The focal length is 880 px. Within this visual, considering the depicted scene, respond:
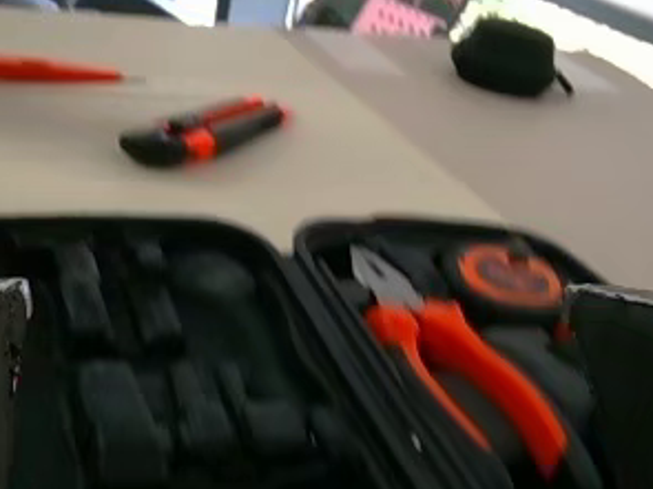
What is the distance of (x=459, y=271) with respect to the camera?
39.2 centimetres

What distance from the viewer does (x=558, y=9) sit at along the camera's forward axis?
3.602 feet

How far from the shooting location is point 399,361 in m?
0.322

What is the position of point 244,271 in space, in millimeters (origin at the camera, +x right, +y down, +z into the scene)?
(-34, 10, 362)

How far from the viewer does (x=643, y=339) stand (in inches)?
3.46

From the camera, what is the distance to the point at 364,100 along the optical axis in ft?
2.210

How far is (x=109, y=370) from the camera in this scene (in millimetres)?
282

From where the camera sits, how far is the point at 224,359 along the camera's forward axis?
30.8 centimetres

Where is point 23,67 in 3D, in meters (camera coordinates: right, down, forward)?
(-0.192, -0.113, 0.547)

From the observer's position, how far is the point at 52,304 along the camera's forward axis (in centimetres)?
32.7

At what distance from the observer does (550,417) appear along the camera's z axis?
1.014 feet

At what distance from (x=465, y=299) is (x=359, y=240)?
57 millimetres

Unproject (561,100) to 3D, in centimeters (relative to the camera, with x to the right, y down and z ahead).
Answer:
(20.1, -12.4, 78.6)

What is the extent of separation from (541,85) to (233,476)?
586 mm

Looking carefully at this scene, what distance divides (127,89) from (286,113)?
0.110m

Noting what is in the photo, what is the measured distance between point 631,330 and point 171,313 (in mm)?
253

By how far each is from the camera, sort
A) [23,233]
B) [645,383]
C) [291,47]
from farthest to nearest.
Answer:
[291,47] > [23,233] > [645,383]

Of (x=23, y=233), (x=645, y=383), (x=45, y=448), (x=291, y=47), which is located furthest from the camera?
(x=291, y=47)

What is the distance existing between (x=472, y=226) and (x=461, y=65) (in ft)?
1.167

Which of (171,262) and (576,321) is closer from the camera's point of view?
(576,321)

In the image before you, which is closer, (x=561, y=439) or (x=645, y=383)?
(x=645, y=383)

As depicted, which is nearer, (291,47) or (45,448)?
(45,448)

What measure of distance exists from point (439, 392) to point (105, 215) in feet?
0.507
